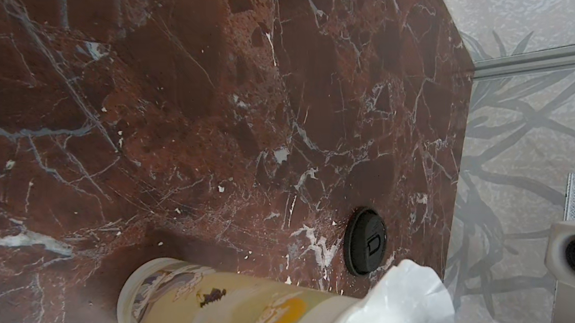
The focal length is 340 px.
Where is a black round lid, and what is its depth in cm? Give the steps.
Pixel: (365, 239)
Edge pixels: (365, 207), (365, 275)
Size in pixels = 275 - 207 = 68 px
Physical size ≈ 8.4 cm
Depth = focal length * physical size / size in pixels = 340 * 8.4 / 68 = 42.0 cm
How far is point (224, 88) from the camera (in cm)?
28.3
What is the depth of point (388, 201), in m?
0.522
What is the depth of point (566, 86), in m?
0.738
